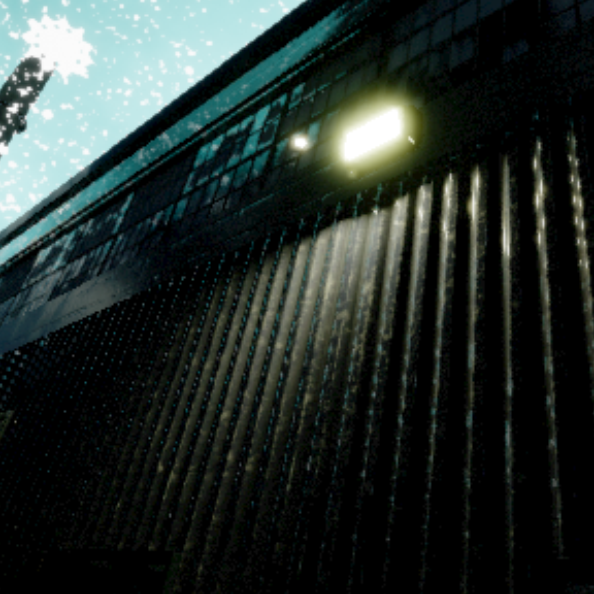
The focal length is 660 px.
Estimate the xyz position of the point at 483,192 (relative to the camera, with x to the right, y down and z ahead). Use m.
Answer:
(0.90, -0.50, 3.12)

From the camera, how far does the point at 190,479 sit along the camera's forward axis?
3.78 m

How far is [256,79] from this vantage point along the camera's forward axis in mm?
6197

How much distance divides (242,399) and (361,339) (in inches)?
34.2

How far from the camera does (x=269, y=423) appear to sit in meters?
3.51

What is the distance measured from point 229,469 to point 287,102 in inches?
134

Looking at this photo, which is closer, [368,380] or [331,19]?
[368,380]

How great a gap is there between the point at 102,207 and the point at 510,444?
682cm

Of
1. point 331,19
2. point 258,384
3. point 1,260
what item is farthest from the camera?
point 1,260

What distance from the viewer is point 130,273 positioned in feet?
19.7

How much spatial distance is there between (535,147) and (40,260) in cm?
781

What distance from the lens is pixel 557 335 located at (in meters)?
2.49

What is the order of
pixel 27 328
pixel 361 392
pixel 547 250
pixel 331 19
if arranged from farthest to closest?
pixel 27 328 → pixel 331 19 → pixel 361 392 → pixel 547 250

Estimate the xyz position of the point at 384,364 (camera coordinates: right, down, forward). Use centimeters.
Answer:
(40, 29, 309)

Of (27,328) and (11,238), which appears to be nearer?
(27,328)

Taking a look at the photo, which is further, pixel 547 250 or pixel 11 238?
pixel 11 238

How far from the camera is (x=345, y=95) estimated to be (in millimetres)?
4988

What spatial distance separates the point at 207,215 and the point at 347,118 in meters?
1.66

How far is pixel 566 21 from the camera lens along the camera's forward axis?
11.4ft

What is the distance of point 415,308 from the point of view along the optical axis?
10.2 ft

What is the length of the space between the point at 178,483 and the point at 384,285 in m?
1.60

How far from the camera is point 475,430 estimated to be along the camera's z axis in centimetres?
258

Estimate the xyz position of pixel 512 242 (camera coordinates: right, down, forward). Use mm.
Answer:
(933, -245, 2853)
